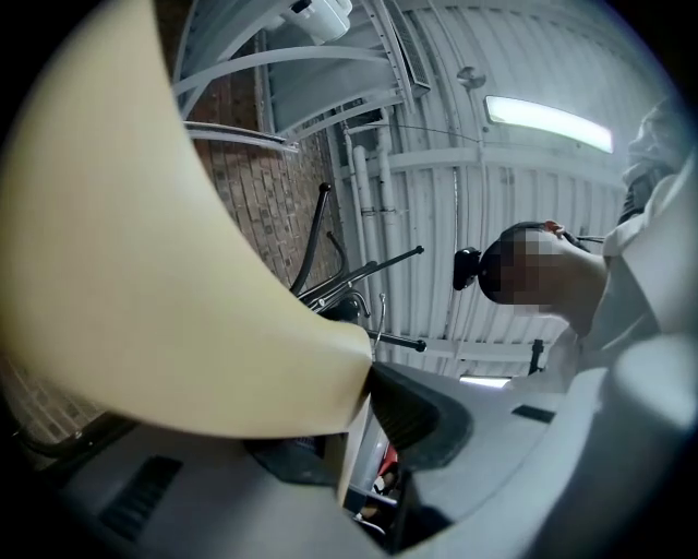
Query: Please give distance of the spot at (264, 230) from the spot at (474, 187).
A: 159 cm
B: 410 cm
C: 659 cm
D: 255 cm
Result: A: 159 cm
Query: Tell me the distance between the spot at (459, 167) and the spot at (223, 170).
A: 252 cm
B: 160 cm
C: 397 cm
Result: B: 160 cm
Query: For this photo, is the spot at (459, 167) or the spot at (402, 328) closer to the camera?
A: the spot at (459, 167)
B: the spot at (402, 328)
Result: A: the spot at (459, 167)
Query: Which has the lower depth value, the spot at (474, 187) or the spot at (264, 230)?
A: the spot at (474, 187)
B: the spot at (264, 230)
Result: B: the spot at (264, 230)
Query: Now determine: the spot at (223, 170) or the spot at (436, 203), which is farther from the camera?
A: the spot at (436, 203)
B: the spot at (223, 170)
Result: A: the spot at (436, 203)
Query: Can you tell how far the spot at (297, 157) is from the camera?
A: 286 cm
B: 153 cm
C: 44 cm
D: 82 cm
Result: D: 82 cm
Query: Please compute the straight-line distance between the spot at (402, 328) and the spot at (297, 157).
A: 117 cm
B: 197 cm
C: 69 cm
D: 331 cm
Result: B: 197 cm
